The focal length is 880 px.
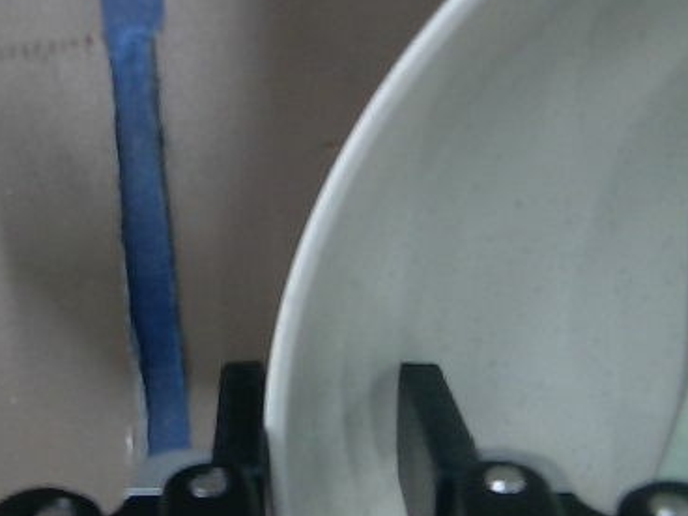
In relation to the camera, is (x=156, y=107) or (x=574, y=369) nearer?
(x=156, y=107)

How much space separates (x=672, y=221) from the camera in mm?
158

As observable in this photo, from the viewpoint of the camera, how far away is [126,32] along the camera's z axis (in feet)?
0.46

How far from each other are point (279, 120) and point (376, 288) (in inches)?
1.34

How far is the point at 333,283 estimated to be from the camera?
0.15 m

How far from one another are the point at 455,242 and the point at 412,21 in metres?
0.04

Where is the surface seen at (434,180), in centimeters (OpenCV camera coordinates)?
(1.5, -1.3, 14.9)

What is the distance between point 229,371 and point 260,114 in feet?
0.15

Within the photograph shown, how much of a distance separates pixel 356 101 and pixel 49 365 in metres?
0.07

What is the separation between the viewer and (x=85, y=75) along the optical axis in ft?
0.46

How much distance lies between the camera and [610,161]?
0.15 m

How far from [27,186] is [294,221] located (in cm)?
4.7

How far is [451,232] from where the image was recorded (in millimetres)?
153

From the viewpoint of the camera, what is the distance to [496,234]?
15.5 centimetres

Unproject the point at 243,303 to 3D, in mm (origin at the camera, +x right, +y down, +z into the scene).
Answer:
(-18, 8, 160)

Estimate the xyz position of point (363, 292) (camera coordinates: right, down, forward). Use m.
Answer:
(0.003, 0.006, 0.155)

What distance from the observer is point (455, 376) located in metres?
0.17

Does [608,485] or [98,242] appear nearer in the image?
[98,242]

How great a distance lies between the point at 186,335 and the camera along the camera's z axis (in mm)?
161

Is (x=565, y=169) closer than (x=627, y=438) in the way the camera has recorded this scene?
Yes

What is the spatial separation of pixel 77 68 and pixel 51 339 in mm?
51
